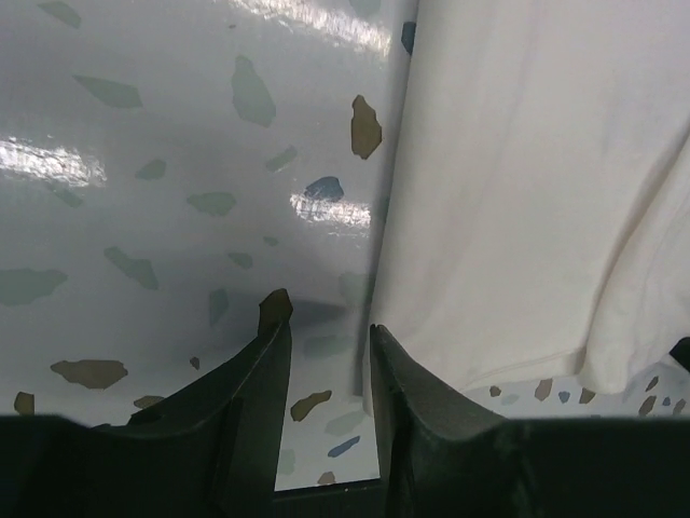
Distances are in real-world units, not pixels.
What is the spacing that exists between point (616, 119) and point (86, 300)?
0.21 m

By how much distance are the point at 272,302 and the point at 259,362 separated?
46mm

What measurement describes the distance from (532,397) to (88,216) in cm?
22.3

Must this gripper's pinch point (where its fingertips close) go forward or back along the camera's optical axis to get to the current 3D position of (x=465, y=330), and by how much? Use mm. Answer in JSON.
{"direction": "forward", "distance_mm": 34}

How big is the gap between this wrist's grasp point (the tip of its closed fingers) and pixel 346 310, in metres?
0.01

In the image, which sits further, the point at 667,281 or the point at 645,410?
the point at 645,410

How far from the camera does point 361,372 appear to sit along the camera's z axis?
176mm

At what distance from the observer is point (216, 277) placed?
13.7 cm

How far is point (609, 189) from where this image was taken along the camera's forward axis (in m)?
0.18

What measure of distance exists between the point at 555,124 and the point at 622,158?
44 mm

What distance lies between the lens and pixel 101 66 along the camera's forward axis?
4.10 inches

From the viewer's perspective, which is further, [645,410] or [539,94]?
[645,410]

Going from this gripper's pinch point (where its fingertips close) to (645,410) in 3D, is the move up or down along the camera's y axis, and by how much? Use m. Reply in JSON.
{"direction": "down", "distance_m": 0.076}

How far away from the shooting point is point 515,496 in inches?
1.27

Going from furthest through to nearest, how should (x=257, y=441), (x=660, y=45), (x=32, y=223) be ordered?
1. (x=660, y=45)
2. (x=32, y=223)
3. (x=257, y=441)

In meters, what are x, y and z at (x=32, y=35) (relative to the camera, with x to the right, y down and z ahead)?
(-0.075, -0.053, 0.097)

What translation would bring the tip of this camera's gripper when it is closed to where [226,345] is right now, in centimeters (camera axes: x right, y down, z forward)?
(-3.6, 0.5, 0.0)

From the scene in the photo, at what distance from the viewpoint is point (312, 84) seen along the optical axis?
0.12 meters

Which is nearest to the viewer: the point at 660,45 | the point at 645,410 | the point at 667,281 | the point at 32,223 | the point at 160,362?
the point at 32,223

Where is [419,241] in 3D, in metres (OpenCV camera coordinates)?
(0.025, -0.008, 0.156)

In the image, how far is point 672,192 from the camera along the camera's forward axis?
195 mm

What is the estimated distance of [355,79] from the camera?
0.13 metres

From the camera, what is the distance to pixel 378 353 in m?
0.11

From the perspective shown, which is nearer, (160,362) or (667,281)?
(160,362)

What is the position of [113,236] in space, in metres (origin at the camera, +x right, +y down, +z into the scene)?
(-0.069, -0.007, 0.121)

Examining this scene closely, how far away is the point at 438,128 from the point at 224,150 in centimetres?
7.1
